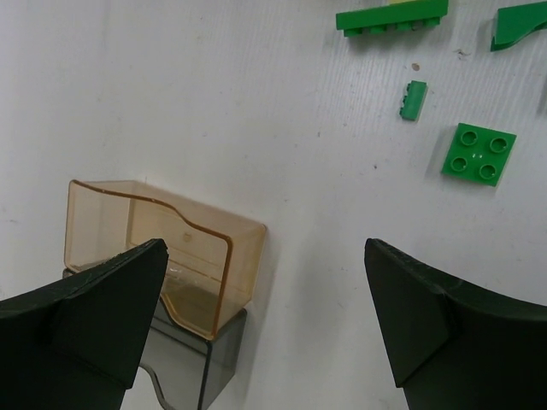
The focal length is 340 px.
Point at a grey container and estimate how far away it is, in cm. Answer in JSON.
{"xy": [184, 368], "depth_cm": 26.4}
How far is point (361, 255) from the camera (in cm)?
25.1
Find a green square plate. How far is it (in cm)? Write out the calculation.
Pixel: (479, 154)
Edge pixels: (469, 180), (487, 129)
Apparent span = √((487 - 469)² + (180 - 129)²) = 54 px
True span ≈ 3.1 cm
Distance = focal length × true span / apparent span = 340 × 3.1 / 54 = 19.5 cm
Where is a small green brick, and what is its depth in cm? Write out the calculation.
Pixel: (412, 100)
Edge pixels: (407, 119), (418, 81)
Apparent span = √((418 - 407)² + (119 - 81)²) = 40 px
True span ≈ 2.5 cm
Distance = focal length × true span / apparent span = 340 × 2.5 / 40 = 21.2 cm
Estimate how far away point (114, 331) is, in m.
0.10
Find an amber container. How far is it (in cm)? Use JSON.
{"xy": [190, 252], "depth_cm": 31.4}
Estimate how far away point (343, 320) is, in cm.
26.5
